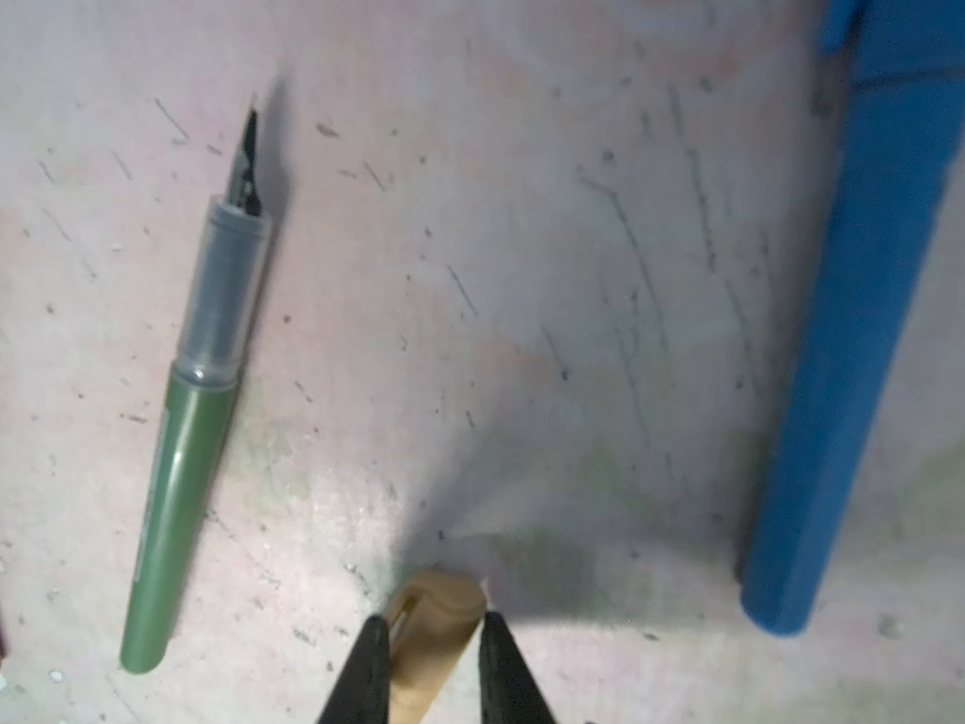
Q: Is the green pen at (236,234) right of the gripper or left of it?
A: left
